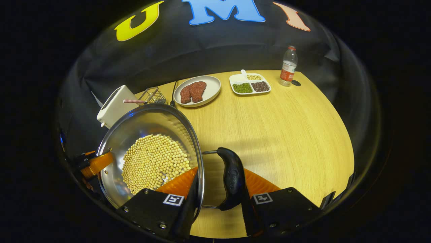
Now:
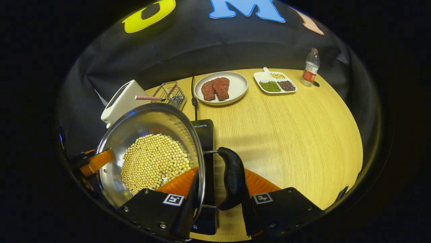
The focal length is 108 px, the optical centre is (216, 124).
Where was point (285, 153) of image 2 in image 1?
[247, 151]
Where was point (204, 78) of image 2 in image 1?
[185, 82]
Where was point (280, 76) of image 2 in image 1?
[256, 77]
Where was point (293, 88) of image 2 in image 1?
[266, 88]
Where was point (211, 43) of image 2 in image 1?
[191, 49]
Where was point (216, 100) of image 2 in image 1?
[191, 102]
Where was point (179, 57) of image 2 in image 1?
[164, 63]
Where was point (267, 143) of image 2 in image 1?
[229, 141]
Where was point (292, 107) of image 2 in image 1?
[262, 107]
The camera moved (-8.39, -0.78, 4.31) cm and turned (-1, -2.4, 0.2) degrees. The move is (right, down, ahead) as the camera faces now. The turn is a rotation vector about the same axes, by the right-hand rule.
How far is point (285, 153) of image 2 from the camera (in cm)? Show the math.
In image 1: (247, 151)
Lens distortion: too large to triangulate
Estimated depth ≈ 23.4 cm
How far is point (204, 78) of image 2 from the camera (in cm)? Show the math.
In image 1: (185, 82)
Lens distortion: too large to triangulate
Estimated depth ≈ 44.2 cm
